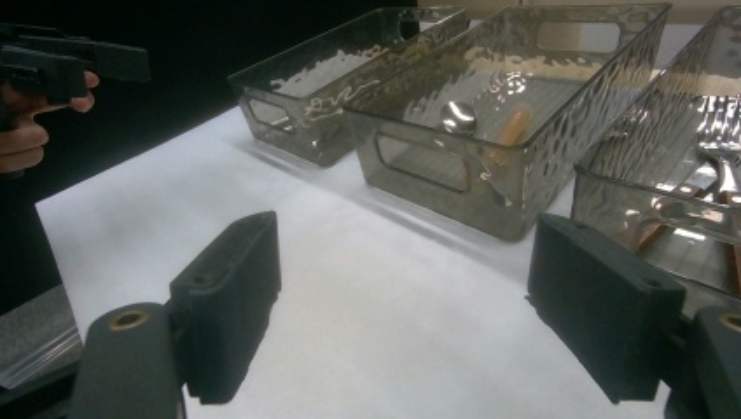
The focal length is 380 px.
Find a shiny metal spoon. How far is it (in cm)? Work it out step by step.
Location: (457, 112)
Edge pixels: (443, 118), (476, 118)
Span in pixels = 476 - 443 = 33 px
Real span ~ 3.1 cm
Depth = focal length * real span / span in pixels = 380 * 3.1 / 33 = 35.7 cm
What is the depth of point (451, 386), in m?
0.193
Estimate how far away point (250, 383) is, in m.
0.217
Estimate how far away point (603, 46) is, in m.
0.378
